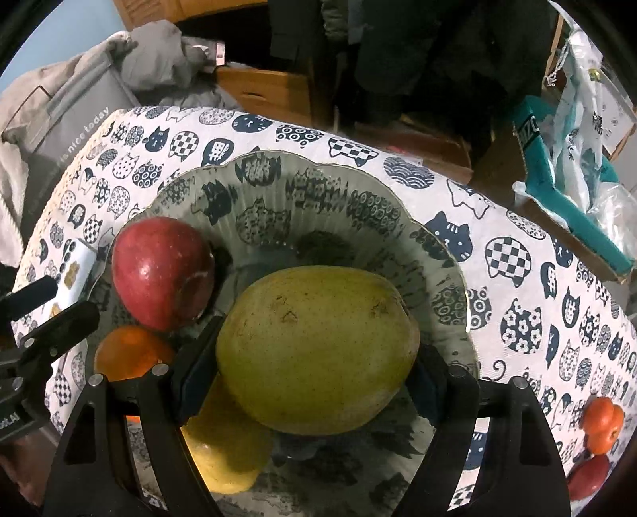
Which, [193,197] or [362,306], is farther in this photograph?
[193,197]

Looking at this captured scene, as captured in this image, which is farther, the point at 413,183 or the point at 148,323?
the point at 413,183

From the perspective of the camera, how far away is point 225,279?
0.17 m

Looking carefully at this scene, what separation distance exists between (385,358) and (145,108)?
391mm

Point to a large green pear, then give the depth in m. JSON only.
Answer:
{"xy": [319, 350], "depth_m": 0.073}

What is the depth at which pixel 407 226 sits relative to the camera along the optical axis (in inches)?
6.12

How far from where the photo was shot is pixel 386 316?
0.08 m

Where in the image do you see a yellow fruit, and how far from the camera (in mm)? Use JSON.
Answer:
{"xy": [227, 449], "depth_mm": 84}

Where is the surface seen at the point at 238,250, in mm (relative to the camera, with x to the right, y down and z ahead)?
(-52, -5, 179)

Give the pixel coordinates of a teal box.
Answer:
[565,187]

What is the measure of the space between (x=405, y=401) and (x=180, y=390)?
12.1 centimetres

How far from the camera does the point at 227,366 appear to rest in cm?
8.1

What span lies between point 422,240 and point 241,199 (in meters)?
0.14

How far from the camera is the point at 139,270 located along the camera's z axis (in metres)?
0.11

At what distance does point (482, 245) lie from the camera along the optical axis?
0.14 m

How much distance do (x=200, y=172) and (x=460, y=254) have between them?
214 mm

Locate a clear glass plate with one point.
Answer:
[358, 207]

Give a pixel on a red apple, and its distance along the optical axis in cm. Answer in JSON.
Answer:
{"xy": [161, 273], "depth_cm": 11.1}

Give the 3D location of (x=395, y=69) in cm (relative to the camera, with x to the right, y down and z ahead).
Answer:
(12.6, -26.9, 25.9)

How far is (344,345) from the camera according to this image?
0.07m

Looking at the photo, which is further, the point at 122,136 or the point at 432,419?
the point at 122,136

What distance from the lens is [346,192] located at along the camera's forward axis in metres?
0.17
